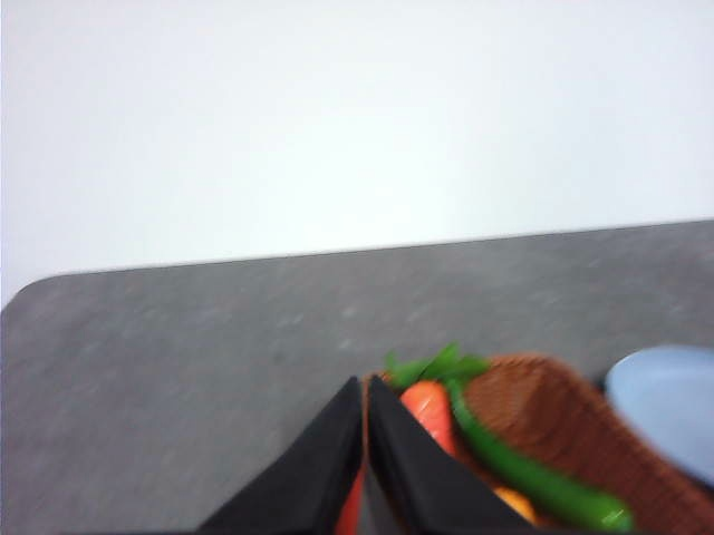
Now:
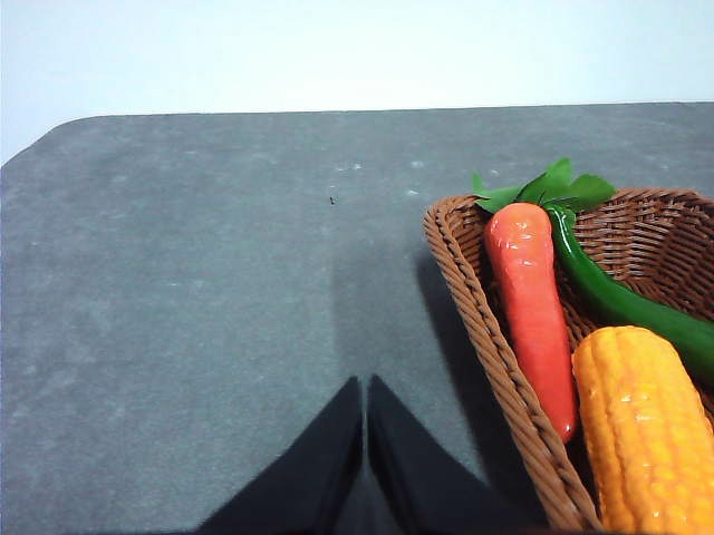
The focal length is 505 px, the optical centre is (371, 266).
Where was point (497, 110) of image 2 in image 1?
[415, 249]
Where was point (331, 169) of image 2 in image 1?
[276, 324]
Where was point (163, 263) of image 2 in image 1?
[136, 439]
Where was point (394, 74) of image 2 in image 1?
[326, 224]
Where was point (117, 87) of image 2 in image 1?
[78, 249]
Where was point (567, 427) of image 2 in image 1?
out of view
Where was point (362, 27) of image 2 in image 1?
[297, 191]
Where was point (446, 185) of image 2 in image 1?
[374, 334]
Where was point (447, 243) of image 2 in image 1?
hidden
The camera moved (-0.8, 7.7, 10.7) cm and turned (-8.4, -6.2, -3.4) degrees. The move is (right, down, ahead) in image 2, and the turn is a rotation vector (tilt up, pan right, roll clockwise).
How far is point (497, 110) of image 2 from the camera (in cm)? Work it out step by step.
Match in image 1: (415, 249)
Lens distortion: small
Corrected for the turn = (415, 249) rotated by (8.4, 6.2, 3.4) degrees = (475, 177)
Parallax in y = 177 - 110 = 67 px
Pixels from centre = 177 - 266 = -89 px
Depth = (focal length × move down - pixels from centre × move ahead) / parallax = (505 × 7.7 - (-89) × 10.7) / 67 = (3888.5 - (-952.3)) / 67 = 4840.8 / 67 = 72.3 cm
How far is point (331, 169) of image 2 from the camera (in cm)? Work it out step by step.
Match in image 1: (276, 324)
Lens distortion: small
Corrected for the turn = (276, 324) rotated by (8.4, 6.2, 3.4) degrees = (331, 245)
Parallax in y = 245 - 169 = 76 px
Pixels from centre = 245 - 266 = -21 px
Depth = (focal length × move down - pixels from centre × move ahead) / parallax = (505 × 7.7 - (-21) × 10.7) / 76 = (3888.5 - (-224.7)) / 76 = 4113.2 / 76 = 54.1 cm
